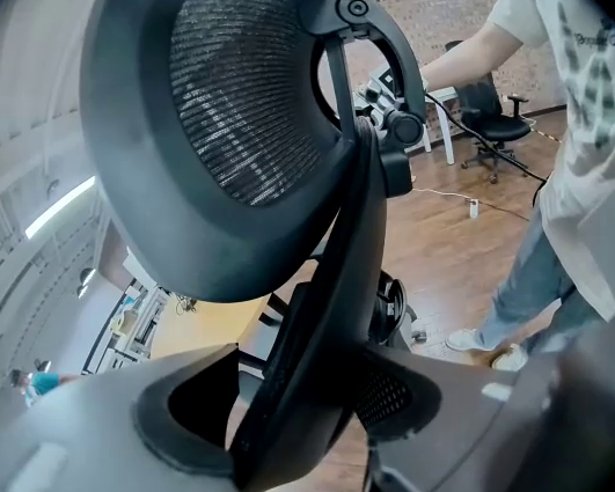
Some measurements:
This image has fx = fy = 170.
Input: For this image, determine the depth of point x=415, y=242. Measure in cm. Roughly is fine.
Output: 129
Input: Farther one, point x=275, y=328 or point x=426, y=134?
Output: point x=426, y=134
Input: Is point x=415, y=332 set back farther from the camera than point x=425, y=152? Return a boolean.
Output: False
Input: Camera-to-point x=427, y=131 range? Measure in cm. Roughly is fine.
Output: 210
